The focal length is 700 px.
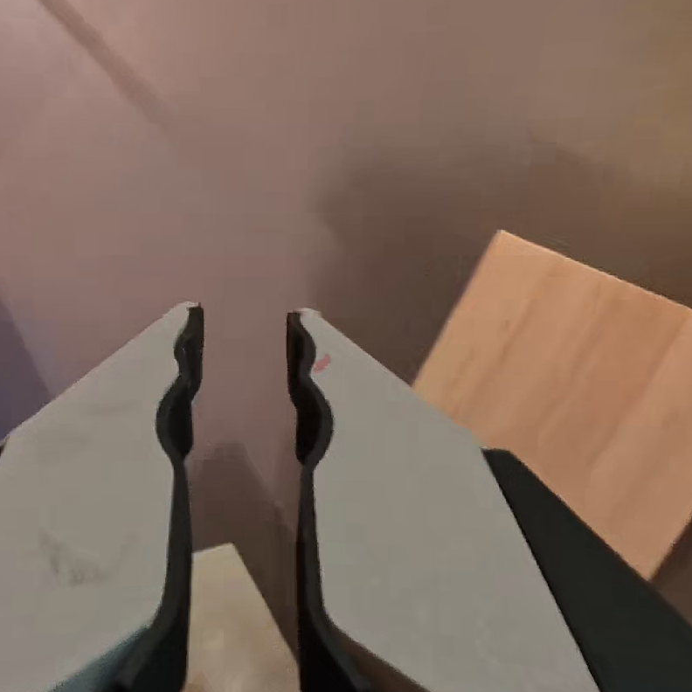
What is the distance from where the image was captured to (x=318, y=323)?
0.412 ft

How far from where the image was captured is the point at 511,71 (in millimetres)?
193

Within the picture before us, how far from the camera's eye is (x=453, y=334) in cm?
14.0

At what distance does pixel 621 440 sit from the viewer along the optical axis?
5.00 inches
